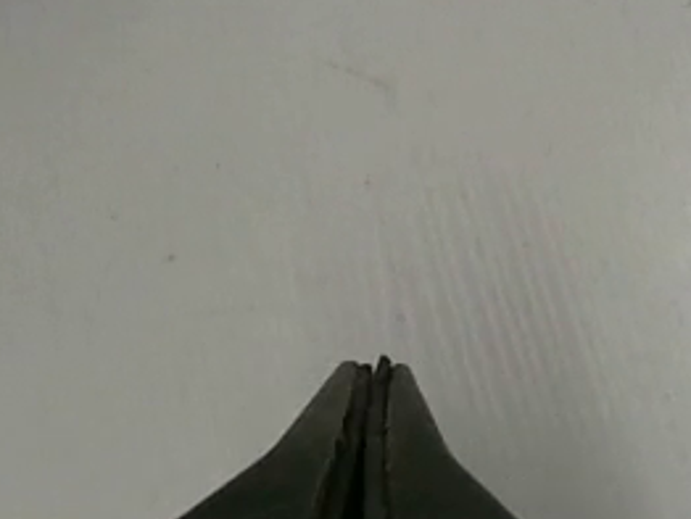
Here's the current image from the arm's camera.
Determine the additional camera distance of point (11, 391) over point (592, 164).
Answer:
5.2 centimetres
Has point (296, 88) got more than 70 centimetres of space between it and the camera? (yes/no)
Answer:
no
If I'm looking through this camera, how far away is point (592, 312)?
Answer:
25.7 centimetres
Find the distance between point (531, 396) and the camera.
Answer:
25.9 centimetres
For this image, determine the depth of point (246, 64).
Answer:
30.4 centimetres
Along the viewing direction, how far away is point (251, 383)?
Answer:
28.7 centimetres
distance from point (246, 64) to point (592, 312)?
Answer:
12.4 centimetres
